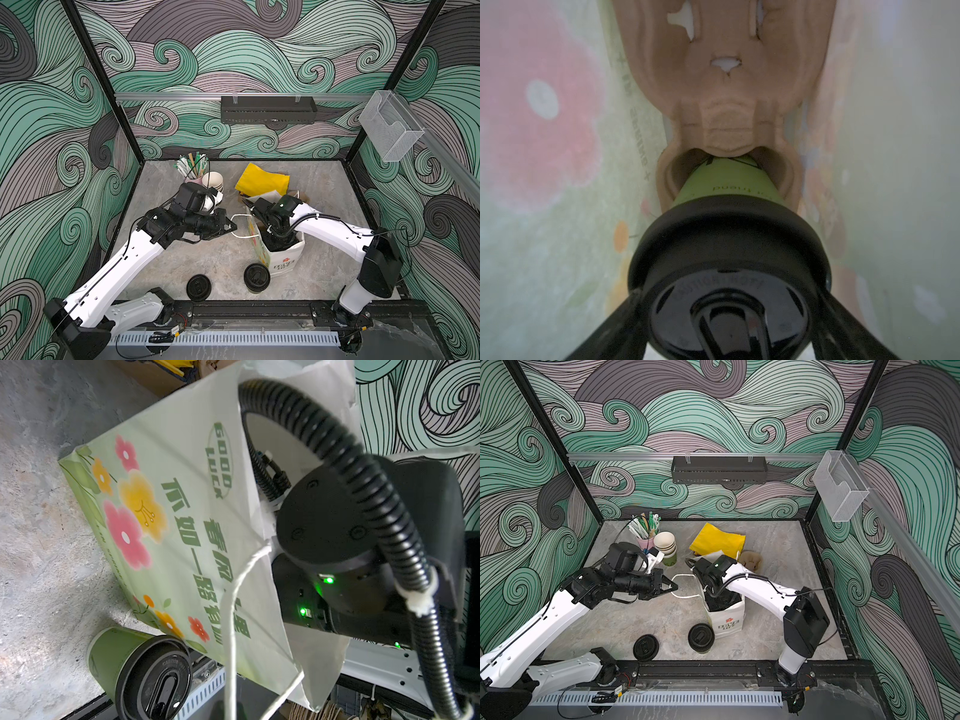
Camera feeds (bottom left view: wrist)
Tell me the horizontal and vertical moves to align the end effector with the white flowered paper bag at <179, 506>.
A) left 3 cm; down 5 cm
B) left 3 cm; up 5 cm
C) right 3 cm; up 5 cm
D) right 3 cm; down 5 cm
B
In gripper-forward terms, how far away is the white flowered paper bag at <179, 506> from the tips?
A) 9 cm
B) 17 cm
A
